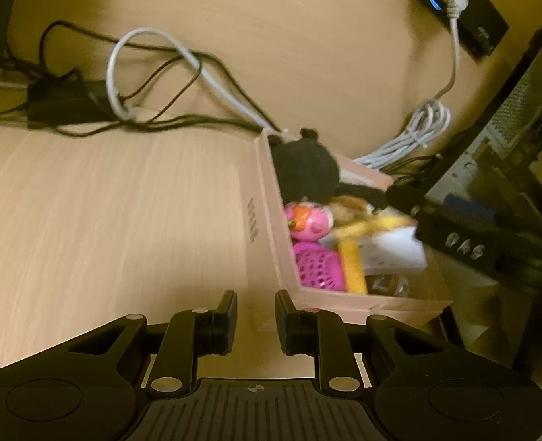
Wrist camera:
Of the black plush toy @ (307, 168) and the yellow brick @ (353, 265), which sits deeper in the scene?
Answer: The black plush toy is more distant.
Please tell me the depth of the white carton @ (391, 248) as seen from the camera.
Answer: 10.9 in, roughly.
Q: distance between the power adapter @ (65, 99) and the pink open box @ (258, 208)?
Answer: ~9.5 in
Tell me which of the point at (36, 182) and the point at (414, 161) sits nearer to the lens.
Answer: The point at (36, 182), it seems.
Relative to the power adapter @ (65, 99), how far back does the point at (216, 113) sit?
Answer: The point at (216, 113) is farther by 5.4 in.
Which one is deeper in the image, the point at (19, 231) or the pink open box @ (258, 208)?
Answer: The pink open box @ (258, 208) is the farther one.
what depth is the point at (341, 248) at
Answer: Somewhere near 10.5 in.
